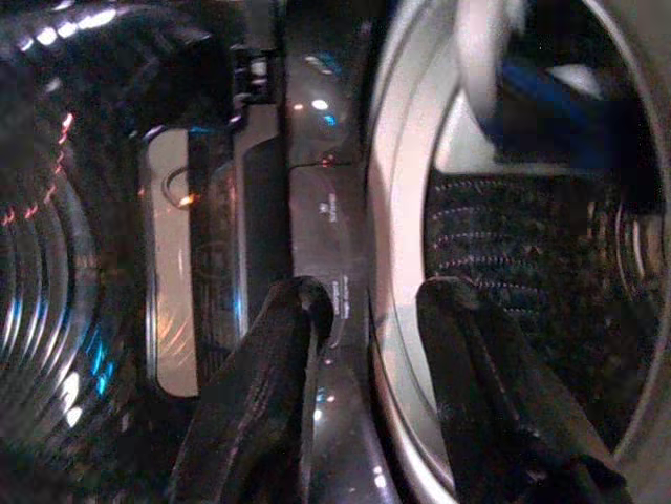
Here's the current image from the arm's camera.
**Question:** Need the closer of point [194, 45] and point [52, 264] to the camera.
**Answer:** point [194, 45]

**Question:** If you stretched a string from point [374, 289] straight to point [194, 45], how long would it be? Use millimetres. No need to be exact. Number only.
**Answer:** 301

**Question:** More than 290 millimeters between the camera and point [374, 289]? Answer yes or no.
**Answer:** Yes.

